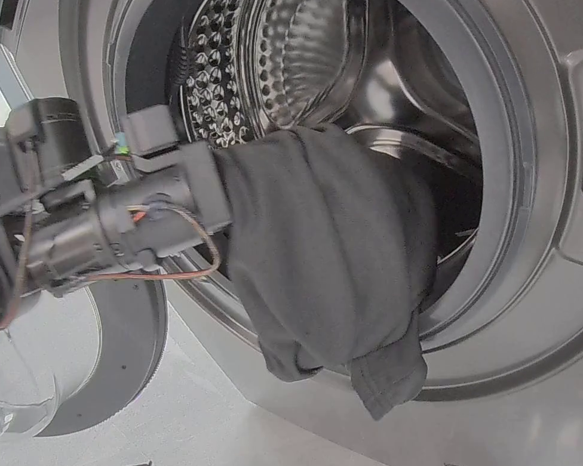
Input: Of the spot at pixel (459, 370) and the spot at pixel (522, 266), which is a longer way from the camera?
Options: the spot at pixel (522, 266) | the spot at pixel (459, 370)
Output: the spot at pixel (459, 370)
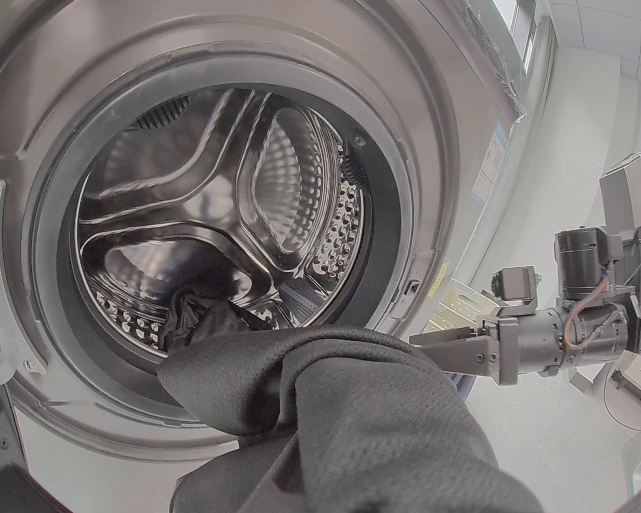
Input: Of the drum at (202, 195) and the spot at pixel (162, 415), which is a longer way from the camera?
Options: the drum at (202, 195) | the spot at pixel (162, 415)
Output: the drum at (202, 195)
